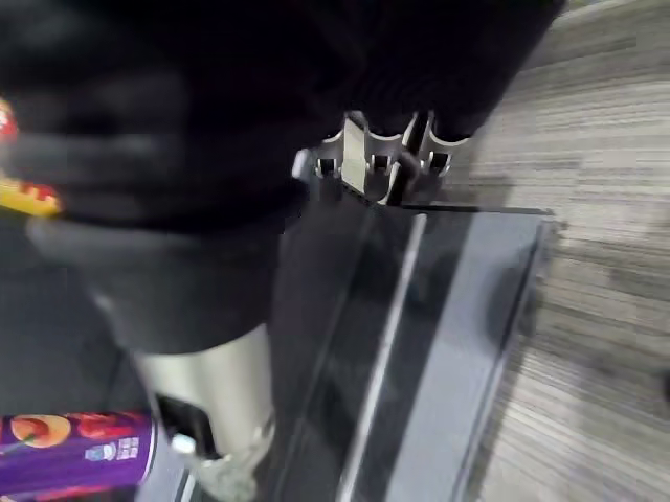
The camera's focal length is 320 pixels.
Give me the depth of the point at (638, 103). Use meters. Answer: 0.529 m
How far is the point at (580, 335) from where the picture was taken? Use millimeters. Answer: 510 mm
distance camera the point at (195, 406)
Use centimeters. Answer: 10.7 cm
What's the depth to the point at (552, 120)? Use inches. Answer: 24.8 in
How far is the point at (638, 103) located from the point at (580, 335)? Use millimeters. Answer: 411 mm
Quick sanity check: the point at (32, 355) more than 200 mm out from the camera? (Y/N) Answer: Y
